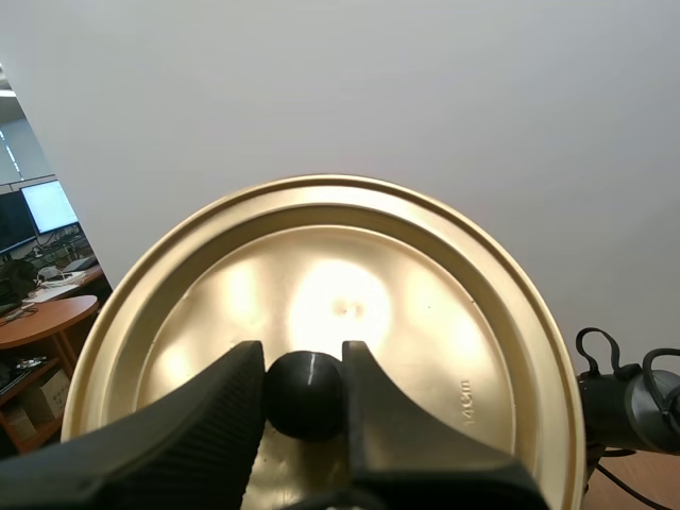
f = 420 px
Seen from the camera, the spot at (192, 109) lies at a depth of 544 mm.
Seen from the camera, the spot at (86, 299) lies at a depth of 2128 mm.
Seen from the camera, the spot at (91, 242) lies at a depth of 633 mm.
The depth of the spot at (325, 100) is 523 mm.
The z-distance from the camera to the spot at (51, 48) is 533 mm.
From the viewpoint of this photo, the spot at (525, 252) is 566 mm away.
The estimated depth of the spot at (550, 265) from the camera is 569 mm.
